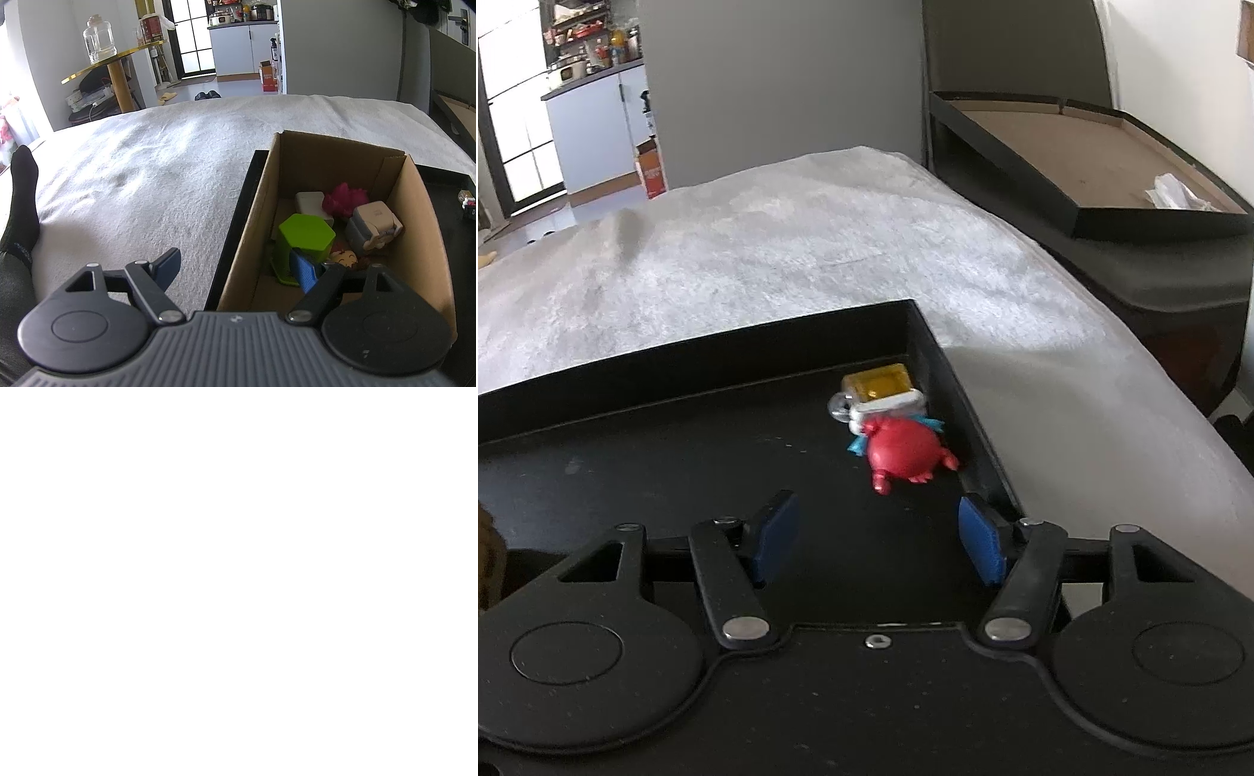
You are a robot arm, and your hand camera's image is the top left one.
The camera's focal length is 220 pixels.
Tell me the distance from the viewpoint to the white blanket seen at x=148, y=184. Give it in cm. I'd estimate 33.4 cm.
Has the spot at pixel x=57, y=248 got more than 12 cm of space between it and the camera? yes
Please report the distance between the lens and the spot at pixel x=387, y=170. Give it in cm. 18.8 cm, roughly.
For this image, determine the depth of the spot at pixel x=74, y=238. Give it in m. I'd estimate 0.270 m.
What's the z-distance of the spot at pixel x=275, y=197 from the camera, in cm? Maybe 22.7 cm.
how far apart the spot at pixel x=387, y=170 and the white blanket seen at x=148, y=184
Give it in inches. About 12.9 in.
